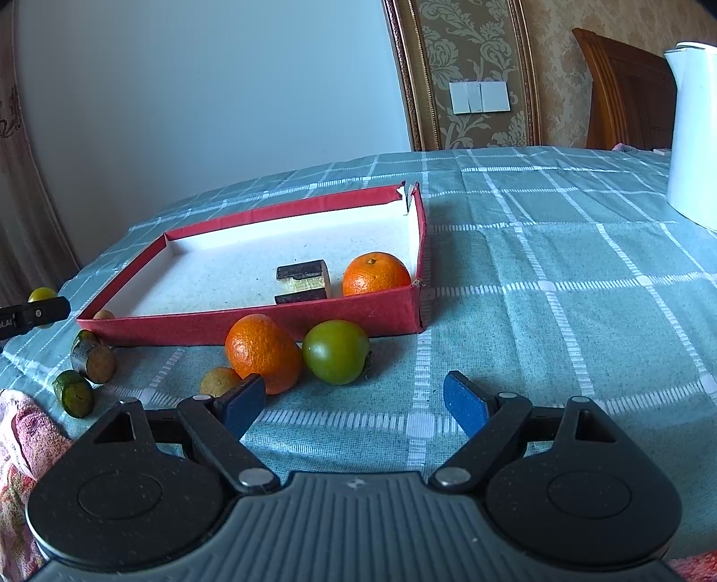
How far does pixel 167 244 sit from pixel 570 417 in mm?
451

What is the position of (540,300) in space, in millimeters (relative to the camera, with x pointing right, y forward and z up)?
(123, 199, -1)

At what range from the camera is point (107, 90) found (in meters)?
0.66

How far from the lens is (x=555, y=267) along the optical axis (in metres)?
0.23

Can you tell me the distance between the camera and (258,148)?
0.84m

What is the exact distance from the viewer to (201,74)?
2.310 ft

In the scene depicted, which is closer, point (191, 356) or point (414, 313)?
point (414, 313)

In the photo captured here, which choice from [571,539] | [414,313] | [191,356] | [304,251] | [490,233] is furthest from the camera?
[304,251]

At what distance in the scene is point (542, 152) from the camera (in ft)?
1.64

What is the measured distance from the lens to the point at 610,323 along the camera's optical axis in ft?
0.55

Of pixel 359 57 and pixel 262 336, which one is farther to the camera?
pixel 359 57

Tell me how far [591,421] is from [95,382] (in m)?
0.30

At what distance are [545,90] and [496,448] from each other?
111.3 cm

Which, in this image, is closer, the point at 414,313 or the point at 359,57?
the point at 414,313

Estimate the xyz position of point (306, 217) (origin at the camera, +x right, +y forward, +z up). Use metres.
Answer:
(-0.053, 0.356, 0.088)

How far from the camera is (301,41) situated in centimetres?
68.1

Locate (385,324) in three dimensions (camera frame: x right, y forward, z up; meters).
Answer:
(0.017, 0.195, -0.015)

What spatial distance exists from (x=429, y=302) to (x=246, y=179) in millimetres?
829

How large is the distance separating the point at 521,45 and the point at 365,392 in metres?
1.00

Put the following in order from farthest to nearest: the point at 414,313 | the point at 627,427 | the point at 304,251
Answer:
the point at 304,251 → the point at 414,313 → the point at 627,427

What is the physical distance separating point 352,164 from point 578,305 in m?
0.52

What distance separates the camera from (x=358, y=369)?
168mm

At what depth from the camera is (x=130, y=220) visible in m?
0.90
